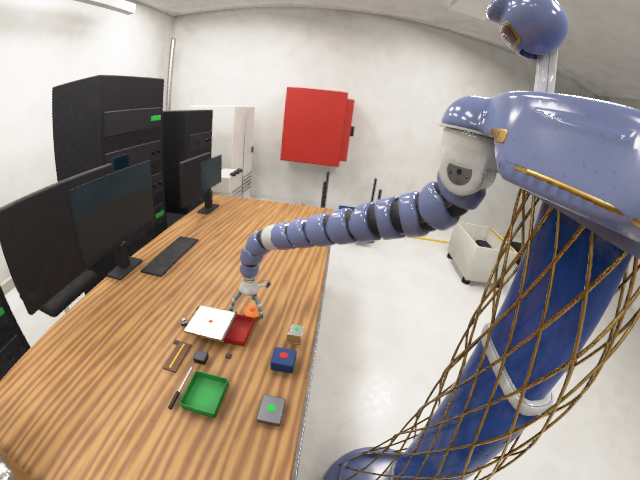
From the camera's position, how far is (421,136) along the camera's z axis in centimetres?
463.3

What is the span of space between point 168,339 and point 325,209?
6.498 ft

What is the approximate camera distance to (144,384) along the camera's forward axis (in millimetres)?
845

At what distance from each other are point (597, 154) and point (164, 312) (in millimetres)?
1526

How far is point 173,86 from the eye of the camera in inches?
179.98

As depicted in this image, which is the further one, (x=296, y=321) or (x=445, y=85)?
(x=445, y=85)

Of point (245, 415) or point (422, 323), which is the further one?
point (422, 323)

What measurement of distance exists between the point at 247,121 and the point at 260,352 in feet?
12.50

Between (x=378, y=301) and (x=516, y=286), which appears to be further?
(x=378, y=301)

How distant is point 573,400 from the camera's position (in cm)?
41.1

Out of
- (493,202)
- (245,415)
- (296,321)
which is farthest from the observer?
(493,202)

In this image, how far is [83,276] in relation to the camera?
162.6 cm

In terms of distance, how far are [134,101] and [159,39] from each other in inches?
145.63

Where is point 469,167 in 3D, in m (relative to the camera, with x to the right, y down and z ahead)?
(0.309, -0.150, 0.535)

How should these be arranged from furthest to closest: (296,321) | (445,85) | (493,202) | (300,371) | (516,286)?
(493,202) > (445,85) > (296,321) > (300,371) > (516,286)

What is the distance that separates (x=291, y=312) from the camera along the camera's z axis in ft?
4.49

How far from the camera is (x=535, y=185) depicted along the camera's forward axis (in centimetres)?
31.1

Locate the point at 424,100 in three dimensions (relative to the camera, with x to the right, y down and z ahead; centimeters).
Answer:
(178.5, -238.3, 436.4)

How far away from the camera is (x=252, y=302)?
1.40 meters

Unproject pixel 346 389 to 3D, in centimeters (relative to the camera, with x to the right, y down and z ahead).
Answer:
(18.4, 103.7, 183.3)

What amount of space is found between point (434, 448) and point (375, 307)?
1968 mm

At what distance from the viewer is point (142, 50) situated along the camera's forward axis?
11.584ft

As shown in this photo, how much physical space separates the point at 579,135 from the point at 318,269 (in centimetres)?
158.8
